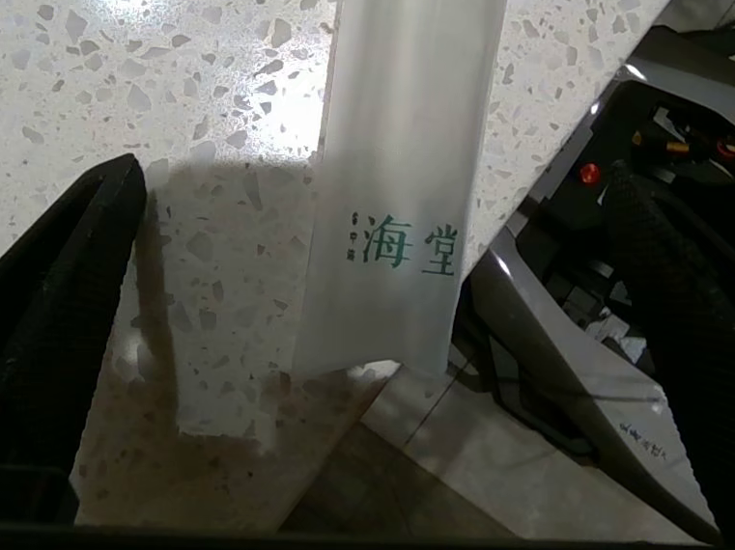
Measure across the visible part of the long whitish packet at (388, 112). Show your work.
Real size ≈ 3.0 cm
Endpoints: (326, 102), (482, 127)
Size in the image = √((482 − 326)² + (127 − 102)²) = 158 px
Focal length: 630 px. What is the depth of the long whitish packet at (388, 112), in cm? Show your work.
Distance = focal length × real size / size in the image = 630 × 3.0 / 158 = 12.0 cm
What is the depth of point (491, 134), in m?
0.14
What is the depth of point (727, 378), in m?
0.09
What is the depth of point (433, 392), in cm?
100.9
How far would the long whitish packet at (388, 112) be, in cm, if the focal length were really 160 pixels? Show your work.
Distance = focal length × real size / size in the image = 160 × 3.0 / 158 = 3.0 cm
